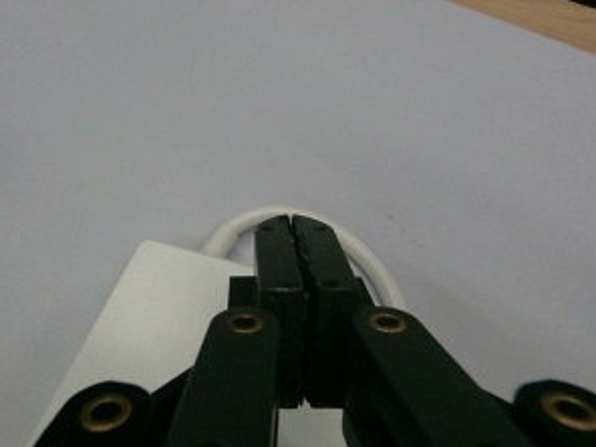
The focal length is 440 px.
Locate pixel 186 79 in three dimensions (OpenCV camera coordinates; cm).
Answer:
(-6.3, -8.1, 24.2)

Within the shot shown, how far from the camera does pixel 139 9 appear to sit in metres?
0.285

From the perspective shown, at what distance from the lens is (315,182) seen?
201 mm

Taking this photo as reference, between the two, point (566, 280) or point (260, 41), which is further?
point (260, 41)

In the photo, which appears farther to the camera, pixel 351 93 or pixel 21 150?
pixel 351 93

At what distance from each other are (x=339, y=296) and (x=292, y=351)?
0.041 ft

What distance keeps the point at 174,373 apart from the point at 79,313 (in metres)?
0.058

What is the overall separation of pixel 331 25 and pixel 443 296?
0.190 meters

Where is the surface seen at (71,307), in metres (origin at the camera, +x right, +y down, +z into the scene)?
(-0.086, 0.032, 0.158)

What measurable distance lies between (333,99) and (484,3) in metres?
0.179

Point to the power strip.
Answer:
[129, 323]

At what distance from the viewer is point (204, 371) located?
0.193 feet

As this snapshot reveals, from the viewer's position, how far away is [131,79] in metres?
0.240

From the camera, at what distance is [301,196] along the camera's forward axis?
0.196 meters

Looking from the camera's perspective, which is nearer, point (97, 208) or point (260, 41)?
point (97, 208)

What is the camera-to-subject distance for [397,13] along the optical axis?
29.0 centimetres

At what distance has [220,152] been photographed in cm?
21.0

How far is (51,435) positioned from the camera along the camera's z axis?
0.049m
